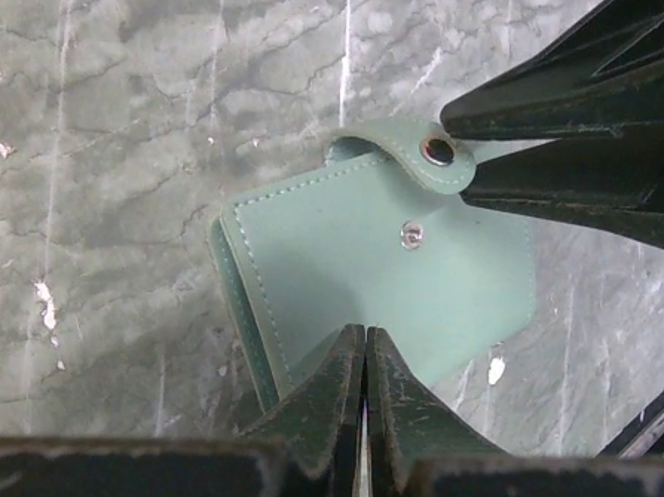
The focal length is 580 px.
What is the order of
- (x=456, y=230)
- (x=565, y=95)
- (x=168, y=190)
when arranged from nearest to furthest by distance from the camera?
1. (x=565, y=95)
2. (x=168, y=190)
3. (x=456, y=230)

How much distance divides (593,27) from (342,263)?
0.081 m

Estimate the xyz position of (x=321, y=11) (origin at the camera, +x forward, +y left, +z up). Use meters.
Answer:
(0.173, 0.003, 0.070)

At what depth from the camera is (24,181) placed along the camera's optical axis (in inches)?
5.18

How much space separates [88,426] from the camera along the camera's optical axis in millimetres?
140

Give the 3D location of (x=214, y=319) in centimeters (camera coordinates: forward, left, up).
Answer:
(15.7, 3.1, -1.9)

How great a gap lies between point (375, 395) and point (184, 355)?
0.238ft

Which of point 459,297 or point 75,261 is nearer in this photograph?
point 75,261

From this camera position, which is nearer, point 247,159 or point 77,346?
point 77,346

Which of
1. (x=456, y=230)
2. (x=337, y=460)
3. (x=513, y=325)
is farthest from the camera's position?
(x=513, y=325)

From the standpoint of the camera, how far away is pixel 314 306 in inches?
5.89

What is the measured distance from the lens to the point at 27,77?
5.19 inches

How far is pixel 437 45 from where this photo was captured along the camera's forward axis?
0.654ft

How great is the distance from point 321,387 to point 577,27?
0.097 metres

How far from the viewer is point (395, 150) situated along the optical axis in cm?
15.1

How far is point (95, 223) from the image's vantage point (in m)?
0.140

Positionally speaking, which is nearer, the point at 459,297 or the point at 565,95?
the point at 565,95

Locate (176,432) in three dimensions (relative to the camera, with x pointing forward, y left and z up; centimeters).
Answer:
(15.2, 4.0, -4.8)

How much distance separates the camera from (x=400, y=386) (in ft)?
0.328

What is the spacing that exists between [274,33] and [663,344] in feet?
0.855

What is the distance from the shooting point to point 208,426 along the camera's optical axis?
157 mm

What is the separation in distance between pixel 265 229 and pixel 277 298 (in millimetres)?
17

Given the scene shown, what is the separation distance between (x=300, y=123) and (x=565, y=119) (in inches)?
3.02
